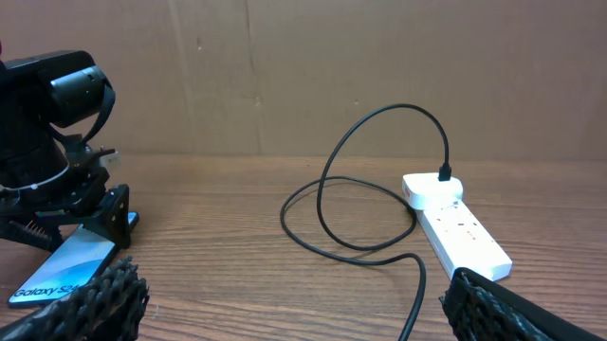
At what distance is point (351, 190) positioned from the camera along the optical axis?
19.73 inches

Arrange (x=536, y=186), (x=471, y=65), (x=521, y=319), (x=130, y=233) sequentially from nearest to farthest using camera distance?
(x=521, y=319), (x=130, y=233), (x=536, y=186), (x=471, y=65)

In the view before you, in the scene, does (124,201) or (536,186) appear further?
(536,186)

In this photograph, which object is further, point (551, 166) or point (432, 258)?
point (551, 166)

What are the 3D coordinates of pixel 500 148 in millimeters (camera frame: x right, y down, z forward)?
(376, -40, 576)

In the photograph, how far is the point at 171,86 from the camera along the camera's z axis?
0.615m

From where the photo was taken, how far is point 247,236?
40.8cm

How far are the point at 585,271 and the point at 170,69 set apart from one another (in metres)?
0.693

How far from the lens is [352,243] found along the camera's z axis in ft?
1.263

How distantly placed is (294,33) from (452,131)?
34.2cm

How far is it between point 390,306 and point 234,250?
0.192 m

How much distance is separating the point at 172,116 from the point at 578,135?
2.540ft

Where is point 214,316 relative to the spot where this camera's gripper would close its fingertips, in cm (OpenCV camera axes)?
(-8.3, 10.9, 20.3)

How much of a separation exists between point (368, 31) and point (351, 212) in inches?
12.21

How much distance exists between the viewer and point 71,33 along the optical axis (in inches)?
23.56

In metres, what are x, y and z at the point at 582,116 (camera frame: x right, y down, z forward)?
(0.491, -0.093, 0.532)

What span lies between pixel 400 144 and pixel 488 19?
0.246 metres

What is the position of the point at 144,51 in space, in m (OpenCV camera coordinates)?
(-0.302, -0.228, 0.592)

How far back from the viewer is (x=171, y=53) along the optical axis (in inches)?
23.08

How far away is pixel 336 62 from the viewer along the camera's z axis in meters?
0.551

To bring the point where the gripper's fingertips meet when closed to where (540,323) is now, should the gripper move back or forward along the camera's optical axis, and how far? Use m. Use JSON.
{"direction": "back", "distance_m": 0.033}

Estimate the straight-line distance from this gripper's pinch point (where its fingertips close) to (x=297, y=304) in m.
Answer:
0.234

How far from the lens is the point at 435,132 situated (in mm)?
580

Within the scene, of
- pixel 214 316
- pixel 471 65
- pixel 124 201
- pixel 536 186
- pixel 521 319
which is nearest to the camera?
pixel 521 319

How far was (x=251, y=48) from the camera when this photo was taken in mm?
562

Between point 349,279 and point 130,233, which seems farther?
point 130,233

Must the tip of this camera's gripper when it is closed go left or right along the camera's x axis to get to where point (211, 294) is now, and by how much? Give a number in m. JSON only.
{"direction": "left", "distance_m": 0.093}
